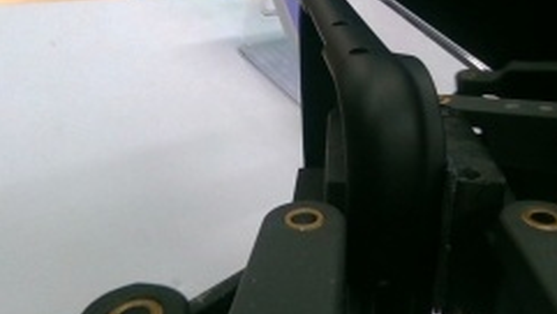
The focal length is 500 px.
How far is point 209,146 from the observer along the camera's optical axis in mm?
327

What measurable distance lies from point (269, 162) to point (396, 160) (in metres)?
0.252

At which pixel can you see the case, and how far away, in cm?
[375, 125], 8.2 cm

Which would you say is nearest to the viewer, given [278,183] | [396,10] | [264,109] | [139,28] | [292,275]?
[292,275]

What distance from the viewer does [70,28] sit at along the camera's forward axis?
0.375m

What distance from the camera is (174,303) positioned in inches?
2.53

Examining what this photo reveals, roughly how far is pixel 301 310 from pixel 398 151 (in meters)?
0.033

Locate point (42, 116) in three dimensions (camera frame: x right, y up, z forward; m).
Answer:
(-0.135, 0.024, 0.308)

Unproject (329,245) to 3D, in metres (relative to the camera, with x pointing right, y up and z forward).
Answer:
(0.007, -0.012, 0.069)

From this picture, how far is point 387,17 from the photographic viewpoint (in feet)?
1.763

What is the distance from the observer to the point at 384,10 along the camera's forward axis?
54.9 centimetres

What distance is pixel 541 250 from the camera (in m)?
0.062

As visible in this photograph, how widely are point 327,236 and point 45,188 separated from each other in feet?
0.778

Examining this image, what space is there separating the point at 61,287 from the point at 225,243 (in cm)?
7.9

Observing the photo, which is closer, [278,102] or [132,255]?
[132,255]

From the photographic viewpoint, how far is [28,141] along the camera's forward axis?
0.956 ft

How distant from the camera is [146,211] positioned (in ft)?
0.915

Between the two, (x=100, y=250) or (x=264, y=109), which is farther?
(x=264, y=109)
